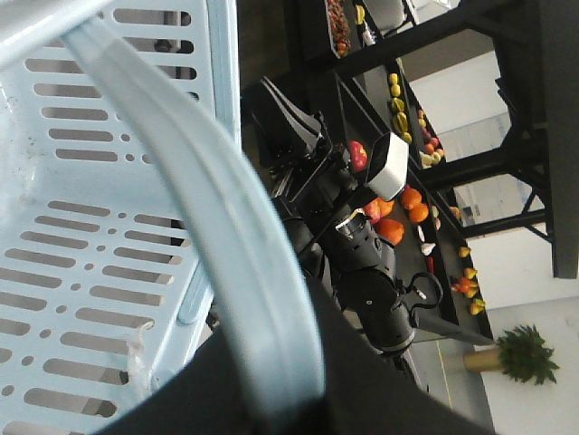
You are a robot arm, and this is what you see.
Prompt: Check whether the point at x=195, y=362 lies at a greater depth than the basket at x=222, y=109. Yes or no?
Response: No.

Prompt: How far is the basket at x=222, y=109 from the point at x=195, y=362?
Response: 24.4 centimeters.

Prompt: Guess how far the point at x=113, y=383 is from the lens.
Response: 25.1 centimeters.

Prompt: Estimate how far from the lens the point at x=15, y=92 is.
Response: 30.9 centimeters.

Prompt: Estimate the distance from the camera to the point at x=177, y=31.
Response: 27.2 centimeters.

